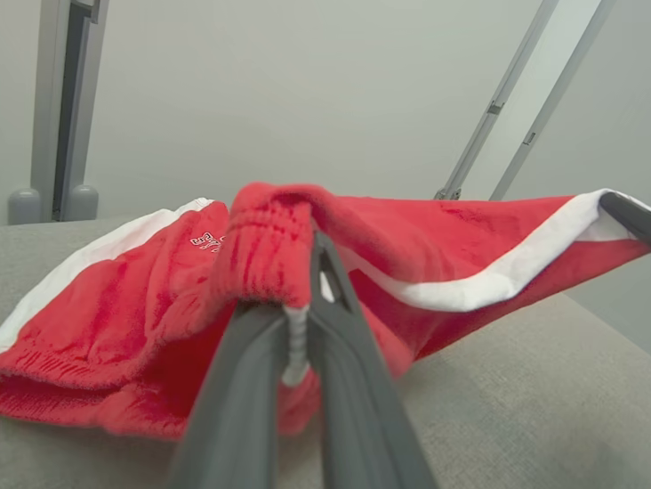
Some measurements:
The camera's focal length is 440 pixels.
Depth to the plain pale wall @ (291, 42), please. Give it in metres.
The plain pale wall @ (291, 42) sits about 0.692 metres away.
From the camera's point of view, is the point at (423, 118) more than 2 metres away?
no
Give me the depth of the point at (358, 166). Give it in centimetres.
About 98.8 centimetres.
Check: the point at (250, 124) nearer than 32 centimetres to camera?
no
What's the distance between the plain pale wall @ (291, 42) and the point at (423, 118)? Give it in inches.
The distance is about 17.5 inches.
